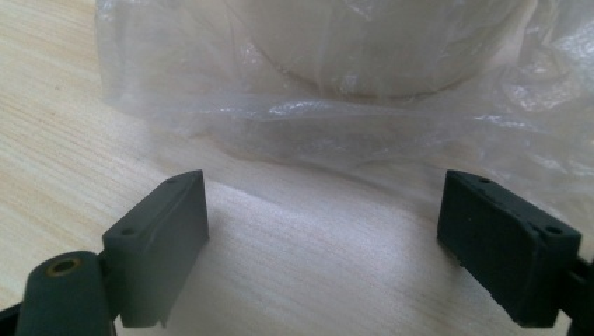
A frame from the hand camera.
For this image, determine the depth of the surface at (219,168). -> 5 inches
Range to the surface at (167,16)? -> 6 inches
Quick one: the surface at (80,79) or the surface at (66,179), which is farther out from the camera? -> The surface at (80,79)
